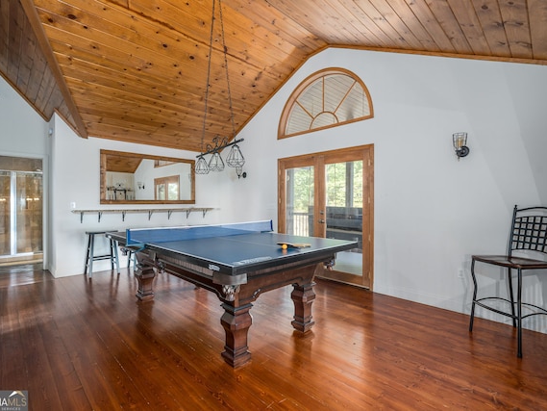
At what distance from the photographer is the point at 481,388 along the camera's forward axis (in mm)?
1949

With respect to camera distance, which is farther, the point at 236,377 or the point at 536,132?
the point at 536,132

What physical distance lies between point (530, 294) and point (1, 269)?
778cm

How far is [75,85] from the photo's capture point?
12.9 ft

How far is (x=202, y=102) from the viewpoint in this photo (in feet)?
16.6

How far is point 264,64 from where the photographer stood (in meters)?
4.75

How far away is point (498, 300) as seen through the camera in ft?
9.85

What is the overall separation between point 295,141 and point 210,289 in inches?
133

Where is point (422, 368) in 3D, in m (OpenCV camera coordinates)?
(1.12, 1.22, 2.19)

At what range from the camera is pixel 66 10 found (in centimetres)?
304

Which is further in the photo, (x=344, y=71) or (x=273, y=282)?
(x=344, y=71)

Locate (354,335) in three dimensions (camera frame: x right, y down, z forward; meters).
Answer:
(0.76, 1.21, 2.72)

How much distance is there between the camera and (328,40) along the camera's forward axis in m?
4.31

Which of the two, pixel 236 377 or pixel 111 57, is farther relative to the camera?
pixel 111 57

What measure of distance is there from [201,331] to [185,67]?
140 inches

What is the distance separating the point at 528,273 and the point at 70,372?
4.06m

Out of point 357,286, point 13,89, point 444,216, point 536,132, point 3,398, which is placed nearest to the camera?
point 3,398

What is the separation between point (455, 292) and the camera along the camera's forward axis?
329 cm

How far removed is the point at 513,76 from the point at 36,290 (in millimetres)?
6334

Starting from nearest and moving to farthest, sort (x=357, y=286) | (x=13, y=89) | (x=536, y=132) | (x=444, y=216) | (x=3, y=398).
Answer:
1. (x=3, y=398)
2. (x=536, y=132)
3. (x=444, y=216)
4. (x=357, y=286)
5. (x=13, y=89)

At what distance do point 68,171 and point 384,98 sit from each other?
506 cm

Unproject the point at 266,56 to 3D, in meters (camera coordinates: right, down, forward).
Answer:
(-0.11, -2.34, 4.57)

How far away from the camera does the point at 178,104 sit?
489 centimetres
